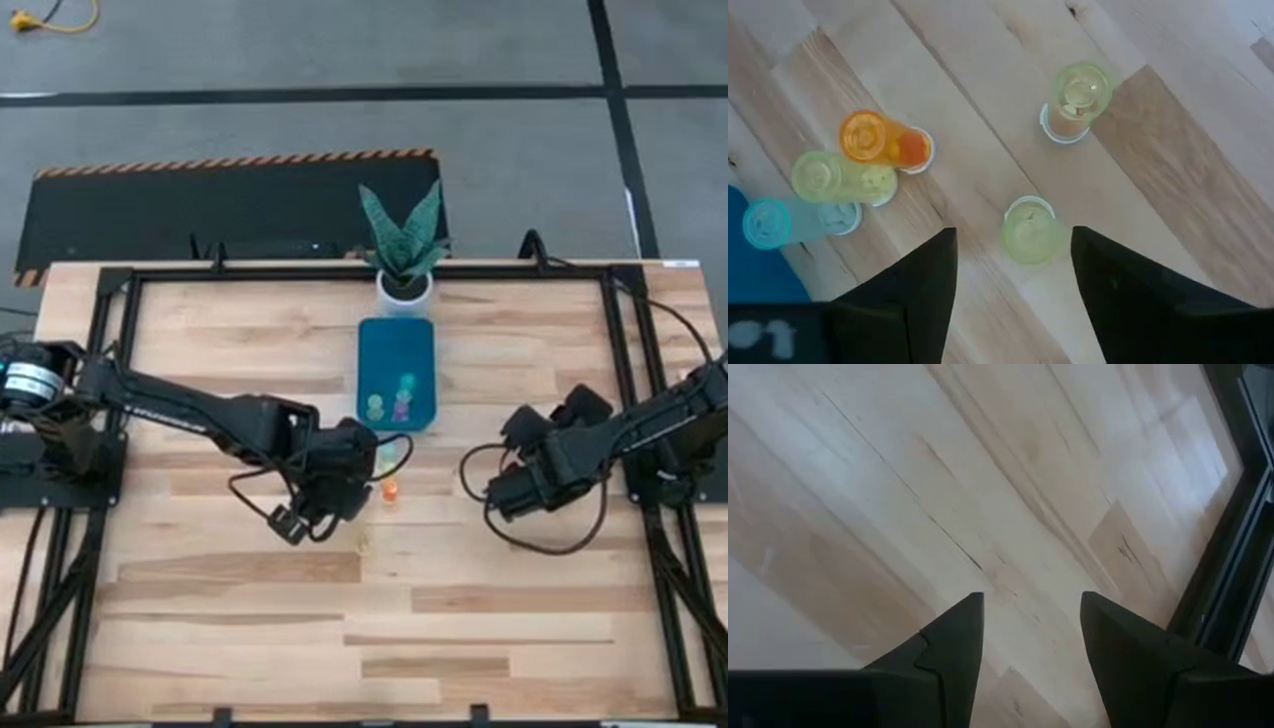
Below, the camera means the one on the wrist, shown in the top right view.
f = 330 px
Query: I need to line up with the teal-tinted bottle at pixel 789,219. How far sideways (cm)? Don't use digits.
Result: left by ten centimetres
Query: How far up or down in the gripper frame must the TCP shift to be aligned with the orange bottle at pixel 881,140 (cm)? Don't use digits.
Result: up by three centimetres
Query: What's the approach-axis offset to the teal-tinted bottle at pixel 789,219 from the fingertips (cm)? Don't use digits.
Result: three centimetres
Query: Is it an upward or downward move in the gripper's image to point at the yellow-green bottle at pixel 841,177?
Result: up
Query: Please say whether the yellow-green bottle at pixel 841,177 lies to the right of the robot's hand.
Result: no
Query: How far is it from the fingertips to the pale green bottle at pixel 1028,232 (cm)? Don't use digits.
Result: two centimetres
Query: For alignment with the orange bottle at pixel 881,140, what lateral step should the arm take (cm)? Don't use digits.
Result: left by five centimetres
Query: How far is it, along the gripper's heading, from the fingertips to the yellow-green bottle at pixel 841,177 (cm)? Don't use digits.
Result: three centimetres
